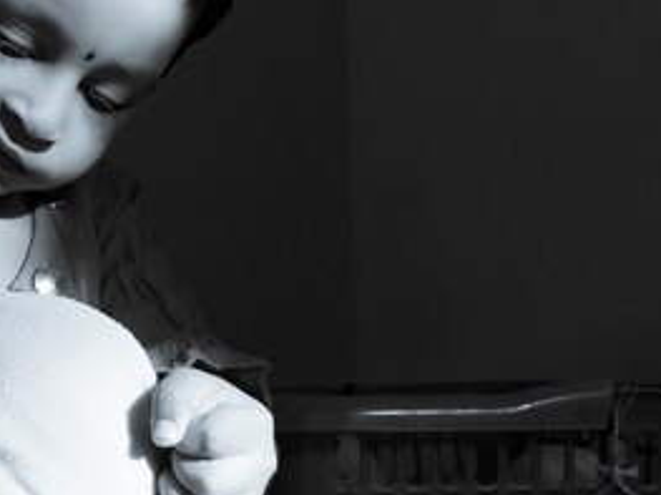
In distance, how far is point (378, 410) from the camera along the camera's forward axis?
1052mm

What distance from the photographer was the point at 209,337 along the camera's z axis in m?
0.99

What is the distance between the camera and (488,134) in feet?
6.42

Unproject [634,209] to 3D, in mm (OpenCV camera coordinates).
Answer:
(304, -38, 1847)

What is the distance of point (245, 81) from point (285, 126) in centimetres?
7

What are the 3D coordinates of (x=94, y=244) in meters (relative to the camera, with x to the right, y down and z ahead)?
(-0.13, 0.00, 0.98)

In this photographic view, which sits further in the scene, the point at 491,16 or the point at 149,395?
the point at 491,16

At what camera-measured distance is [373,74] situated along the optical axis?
2.06 metres

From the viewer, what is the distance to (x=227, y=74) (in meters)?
1.96

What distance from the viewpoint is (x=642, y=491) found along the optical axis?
3.67ft

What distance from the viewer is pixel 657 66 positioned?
1822mm

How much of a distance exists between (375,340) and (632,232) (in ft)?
1.19

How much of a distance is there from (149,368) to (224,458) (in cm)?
6

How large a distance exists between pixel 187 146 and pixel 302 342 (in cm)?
27

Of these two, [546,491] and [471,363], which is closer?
[546,491]

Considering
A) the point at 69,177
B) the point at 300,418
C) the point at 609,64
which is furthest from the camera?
the point at 609,64

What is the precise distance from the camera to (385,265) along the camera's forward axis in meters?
2.06

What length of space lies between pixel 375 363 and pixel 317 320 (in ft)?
0.29

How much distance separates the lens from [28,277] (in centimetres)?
92

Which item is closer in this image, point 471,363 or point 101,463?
point 101,463

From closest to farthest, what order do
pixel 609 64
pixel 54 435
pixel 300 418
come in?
pixel 54 435 → pixel 300 418 → pixel 609 64

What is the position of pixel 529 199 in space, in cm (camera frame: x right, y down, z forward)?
(21, -5, 193)

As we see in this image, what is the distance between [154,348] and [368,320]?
1137mm
